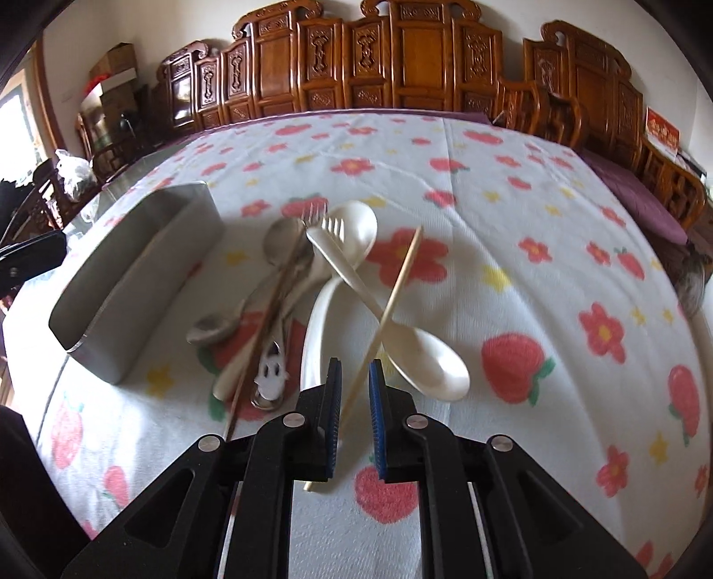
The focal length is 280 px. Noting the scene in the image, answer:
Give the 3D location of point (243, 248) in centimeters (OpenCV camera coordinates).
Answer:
(-10.4, -4.8, 23.8)

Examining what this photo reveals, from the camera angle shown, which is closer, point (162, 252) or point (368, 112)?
point (162, 252)

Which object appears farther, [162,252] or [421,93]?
[421,93]

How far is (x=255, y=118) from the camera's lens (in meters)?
1.148

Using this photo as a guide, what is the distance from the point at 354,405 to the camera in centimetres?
14.4

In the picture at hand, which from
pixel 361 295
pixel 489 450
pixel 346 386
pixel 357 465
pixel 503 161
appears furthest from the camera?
pixel 503 161

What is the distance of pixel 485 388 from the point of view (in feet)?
0.464

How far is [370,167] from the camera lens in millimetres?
323

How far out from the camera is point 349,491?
114 mm

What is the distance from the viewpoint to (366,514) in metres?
0.105

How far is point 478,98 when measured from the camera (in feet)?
2.761

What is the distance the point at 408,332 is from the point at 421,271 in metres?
0.061

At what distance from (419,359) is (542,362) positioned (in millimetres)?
87

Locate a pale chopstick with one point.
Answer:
(395, 290)

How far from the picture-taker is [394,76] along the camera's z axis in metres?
0.882

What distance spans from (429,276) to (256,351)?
131 mm

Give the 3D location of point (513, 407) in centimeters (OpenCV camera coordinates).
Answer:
(9.2, 6.2, 13.1)

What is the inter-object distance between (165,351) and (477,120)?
1.150m
